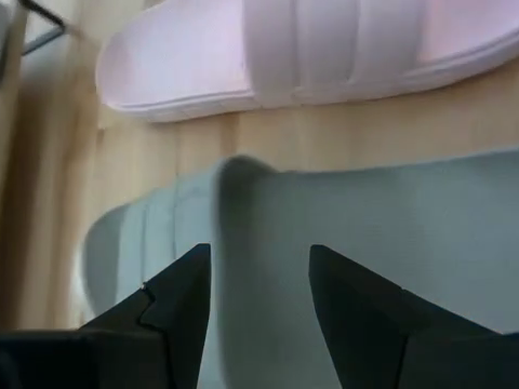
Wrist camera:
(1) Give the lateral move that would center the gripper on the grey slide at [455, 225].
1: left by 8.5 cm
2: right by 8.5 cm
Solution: 2: right by 8.5 cm
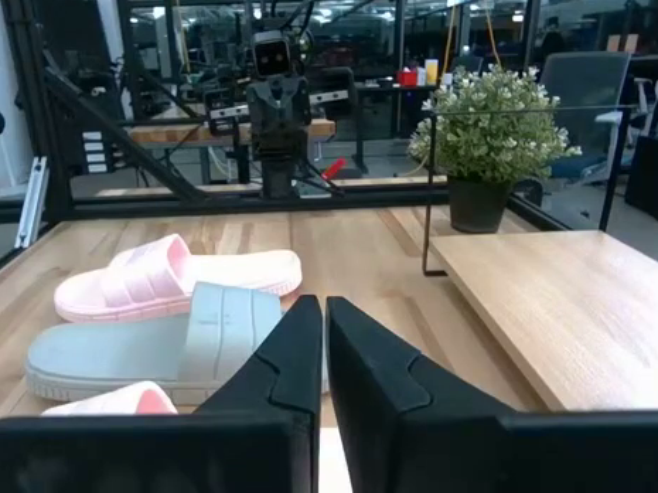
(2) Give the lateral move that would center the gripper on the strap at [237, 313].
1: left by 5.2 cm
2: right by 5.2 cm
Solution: 1: left by 5.2 cm
